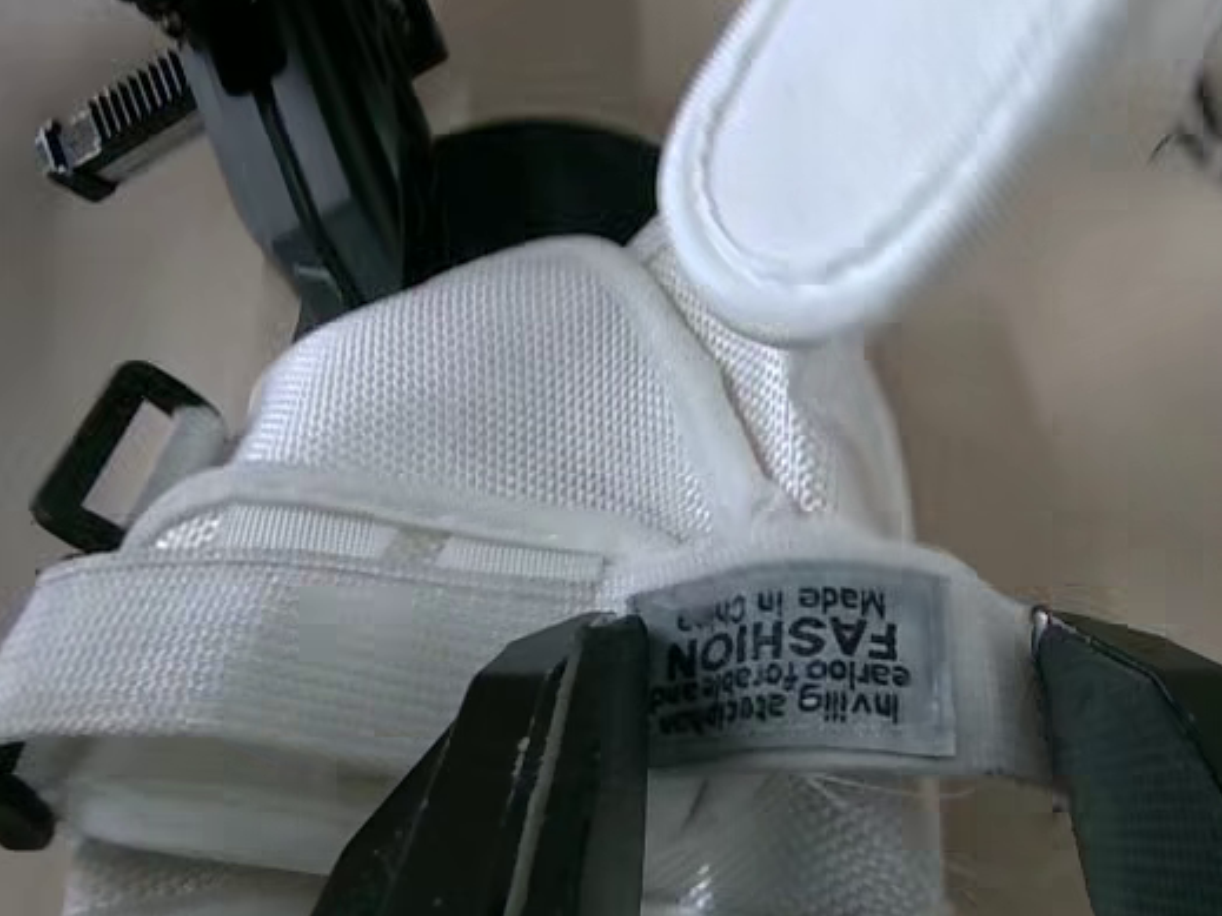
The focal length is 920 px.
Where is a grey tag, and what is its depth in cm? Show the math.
Pixel: (775, 655)
Edge pixels: (789, 566), (796, 750)
Size in pixels = √((796 - 789)² + (750 - 566)²) = 184 px
Physical size ≈ 1.8 cm
Distance = focal length × physical size / size in pixels = 920 × 1.8 / 184 = 9.0 cm
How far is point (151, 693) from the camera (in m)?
0.092
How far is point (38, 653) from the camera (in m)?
0.096
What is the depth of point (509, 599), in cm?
10.7
